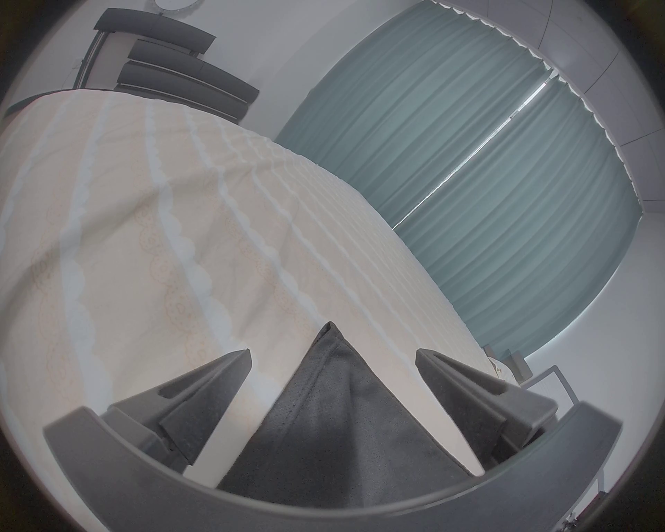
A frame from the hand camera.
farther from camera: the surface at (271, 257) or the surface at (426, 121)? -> the surface at (426, 121)
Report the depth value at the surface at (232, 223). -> about 162 mm
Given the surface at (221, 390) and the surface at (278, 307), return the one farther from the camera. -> the surface at (278, 307)
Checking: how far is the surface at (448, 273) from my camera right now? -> about 1237 mm
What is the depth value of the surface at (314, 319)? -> about 159 mm
